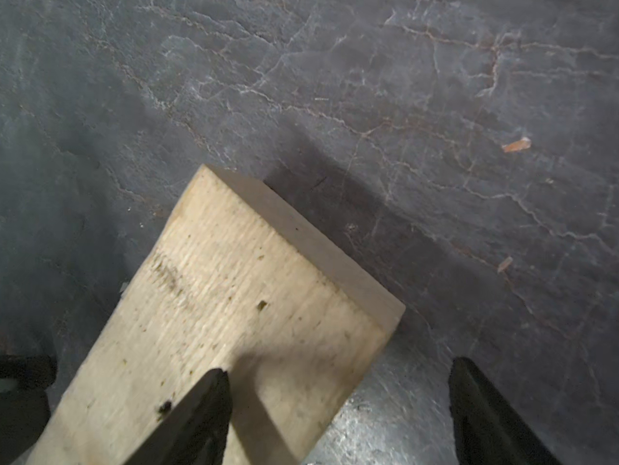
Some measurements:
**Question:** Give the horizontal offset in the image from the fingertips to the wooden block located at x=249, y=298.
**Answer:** From here, 2.9 centimetres to the left.

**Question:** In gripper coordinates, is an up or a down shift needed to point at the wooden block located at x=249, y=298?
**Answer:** It's up.

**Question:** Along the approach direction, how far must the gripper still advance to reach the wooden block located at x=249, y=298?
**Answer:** Close to 1.1 centimetres.

